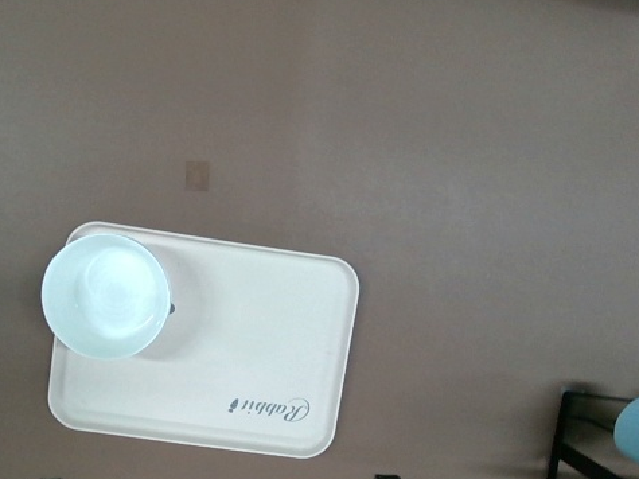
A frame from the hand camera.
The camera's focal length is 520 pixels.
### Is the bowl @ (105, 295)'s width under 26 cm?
Yes

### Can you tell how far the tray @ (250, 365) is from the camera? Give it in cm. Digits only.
56.1

